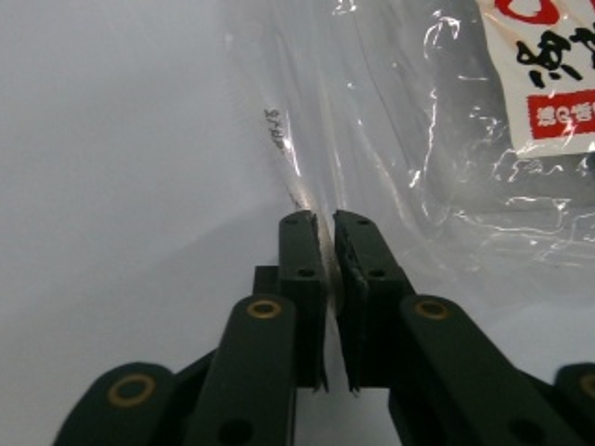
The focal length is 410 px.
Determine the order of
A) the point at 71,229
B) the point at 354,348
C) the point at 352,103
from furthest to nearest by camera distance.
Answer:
the point at 352,103, the point at 71,229, the point at 354,348

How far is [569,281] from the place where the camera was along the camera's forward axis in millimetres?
110

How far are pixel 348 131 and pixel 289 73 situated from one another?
28mm

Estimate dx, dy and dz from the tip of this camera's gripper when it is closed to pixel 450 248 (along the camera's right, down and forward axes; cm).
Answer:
(3.8, 0.0, 0.1)

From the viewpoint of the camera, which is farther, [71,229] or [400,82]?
[400,82]

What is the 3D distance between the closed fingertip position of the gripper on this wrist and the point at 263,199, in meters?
0.021

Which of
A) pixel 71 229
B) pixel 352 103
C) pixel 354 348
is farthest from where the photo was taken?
pixel 352 103

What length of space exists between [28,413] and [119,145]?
0.245ft

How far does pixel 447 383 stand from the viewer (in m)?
0.055

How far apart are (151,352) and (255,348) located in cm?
5.1

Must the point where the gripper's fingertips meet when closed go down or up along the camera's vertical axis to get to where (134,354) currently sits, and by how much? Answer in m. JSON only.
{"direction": "down", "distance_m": 0.025}

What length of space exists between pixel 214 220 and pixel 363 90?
0.212 feet

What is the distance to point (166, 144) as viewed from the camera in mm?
123

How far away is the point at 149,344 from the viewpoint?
0.331ft

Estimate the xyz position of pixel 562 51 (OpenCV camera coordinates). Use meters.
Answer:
(0.081, -0.053, 0.125)

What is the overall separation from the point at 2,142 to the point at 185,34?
0.069 metres

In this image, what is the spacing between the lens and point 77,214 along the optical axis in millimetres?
111

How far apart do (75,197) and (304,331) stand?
79 mm

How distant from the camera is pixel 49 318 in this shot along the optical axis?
0.100m

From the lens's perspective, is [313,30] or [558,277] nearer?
[558,277]

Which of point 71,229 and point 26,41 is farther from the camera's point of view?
point 26,41

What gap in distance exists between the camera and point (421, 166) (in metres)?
0.123

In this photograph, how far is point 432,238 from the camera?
116 mm

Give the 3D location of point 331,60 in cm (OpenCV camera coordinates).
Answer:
(1.1, -5.5, 13.6)

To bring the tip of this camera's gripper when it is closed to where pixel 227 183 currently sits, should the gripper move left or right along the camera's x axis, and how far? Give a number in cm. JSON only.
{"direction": "left", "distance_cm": 2.7}

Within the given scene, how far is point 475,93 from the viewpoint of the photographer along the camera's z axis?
0.124 m

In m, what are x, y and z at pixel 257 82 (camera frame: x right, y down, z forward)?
(-0.013, -0.046, 0.131)
